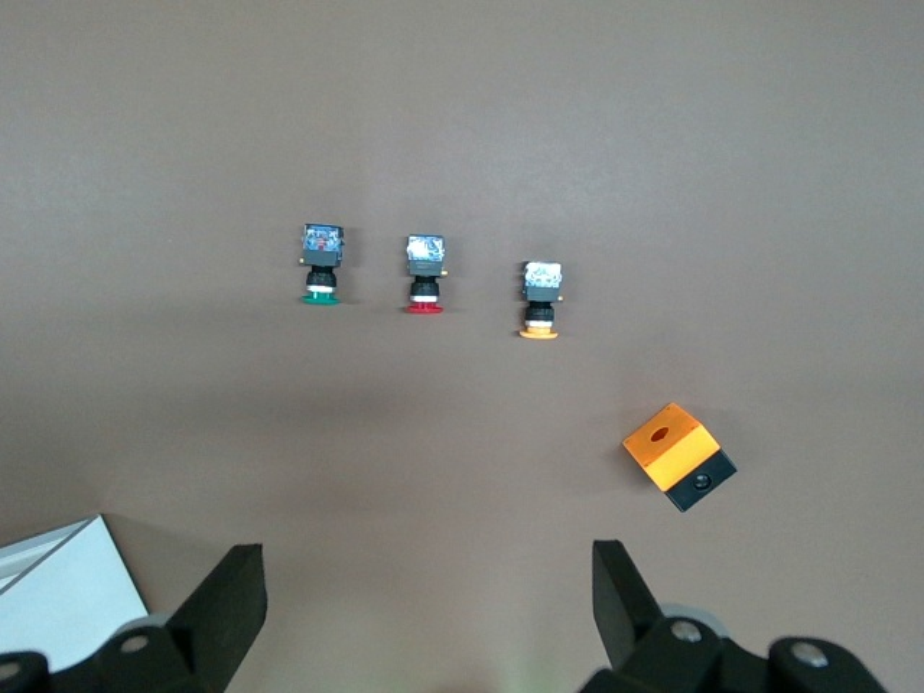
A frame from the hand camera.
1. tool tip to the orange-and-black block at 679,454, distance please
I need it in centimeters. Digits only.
44.2
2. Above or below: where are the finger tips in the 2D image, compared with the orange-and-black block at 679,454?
below
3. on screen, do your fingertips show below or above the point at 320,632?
above
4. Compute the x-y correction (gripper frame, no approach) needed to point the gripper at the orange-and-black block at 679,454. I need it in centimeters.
right: 22.3, then down: 8.7
